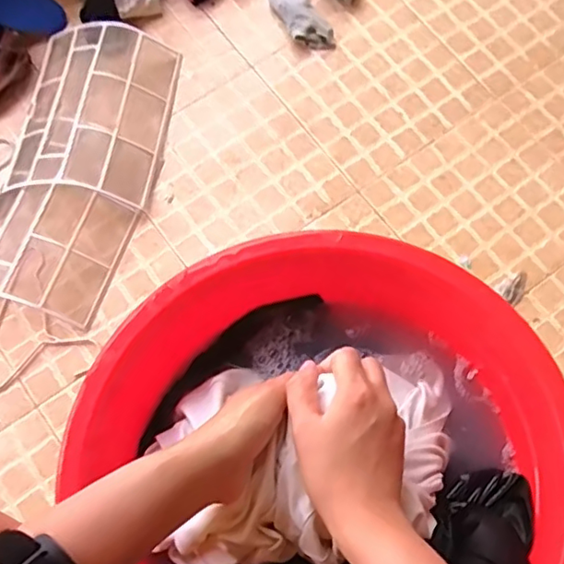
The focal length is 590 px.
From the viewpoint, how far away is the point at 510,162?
1014 mm

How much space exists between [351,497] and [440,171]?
2.506 ft

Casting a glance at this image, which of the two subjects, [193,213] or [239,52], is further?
[239,52]

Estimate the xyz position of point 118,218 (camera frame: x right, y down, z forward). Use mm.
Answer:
(-259, -92, 1011)

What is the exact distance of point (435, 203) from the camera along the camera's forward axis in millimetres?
996

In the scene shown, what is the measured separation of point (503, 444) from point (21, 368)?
28.86 inches

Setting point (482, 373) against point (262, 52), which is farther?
point (262, 52)

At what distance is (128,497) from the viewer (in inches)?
13.98

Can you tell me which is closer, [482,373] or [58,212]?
[482,373]

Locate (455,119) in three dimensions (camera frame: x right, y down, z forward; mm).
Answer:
(301, -270, 1058)

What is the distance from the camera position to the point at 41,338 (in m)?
0.94

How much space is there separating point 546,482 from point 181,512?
0.907 ft

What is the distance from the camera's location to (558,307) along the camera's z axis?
898 mm

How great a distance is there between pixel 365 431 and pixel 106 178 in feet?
2.46

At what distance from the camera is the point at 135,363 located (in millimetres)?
494

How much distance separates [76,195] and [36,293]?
0.17 m

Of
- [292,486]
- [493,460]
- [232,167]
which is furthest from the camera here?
[232,167]

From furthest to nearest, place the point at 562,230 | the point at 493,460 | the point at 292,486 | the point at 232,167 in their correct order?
the point at 232,167
the point at 562,230
the point at 493,460
the point at 292,486

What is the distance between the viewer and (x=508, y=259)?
0.94 meters

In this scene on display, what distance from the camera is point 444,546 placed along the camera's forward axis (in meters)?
0.43

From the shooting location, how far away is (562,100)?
41.68 inches

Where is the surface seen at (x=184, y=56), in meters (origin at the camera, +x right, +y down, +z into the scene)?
(-0.163, -0.379, 1.131)

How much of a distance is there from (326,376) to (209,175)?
680mm
